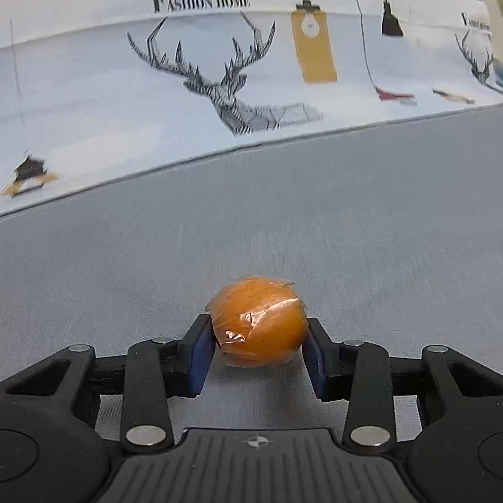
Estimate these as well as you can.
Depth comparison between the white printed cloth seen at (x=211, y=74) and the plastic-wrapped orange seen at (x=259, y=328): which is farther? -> white printed cloth
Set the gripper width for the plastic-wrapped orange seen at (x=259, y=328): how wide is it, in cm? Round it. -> 3
